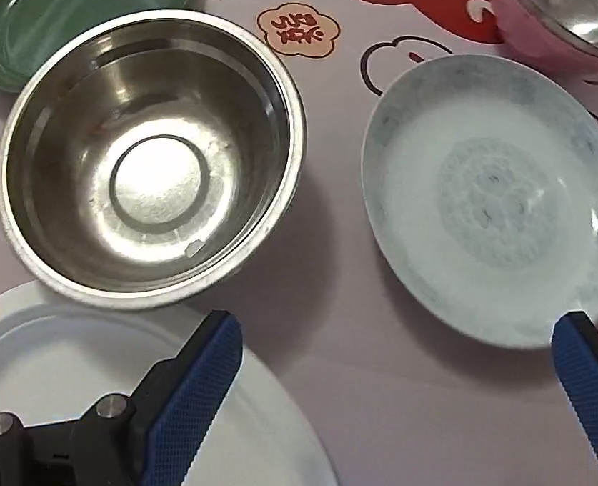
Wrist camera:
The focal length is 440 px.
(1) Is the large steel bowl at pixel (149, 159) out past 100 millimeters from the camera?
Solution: yes
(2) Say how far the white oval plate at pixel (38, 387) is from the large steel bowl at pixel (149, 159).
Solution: 138 millimeters
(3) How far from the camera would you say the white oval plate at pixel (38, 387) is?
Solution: 192 millimeters
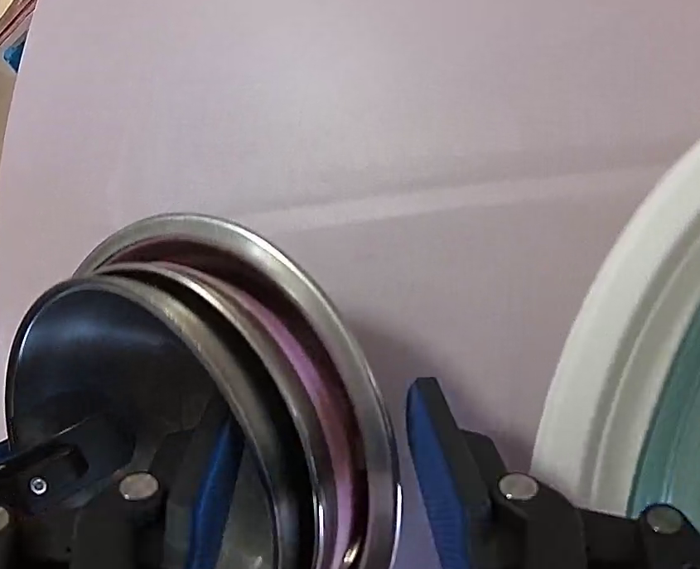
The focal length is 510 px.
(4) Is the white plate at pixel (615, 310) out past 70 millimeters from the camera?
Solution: yes
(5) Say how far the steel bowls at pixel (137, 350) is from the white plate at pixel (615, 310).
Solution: 137 millimeters
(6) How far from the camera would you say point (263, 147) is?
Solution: 194 millimeters
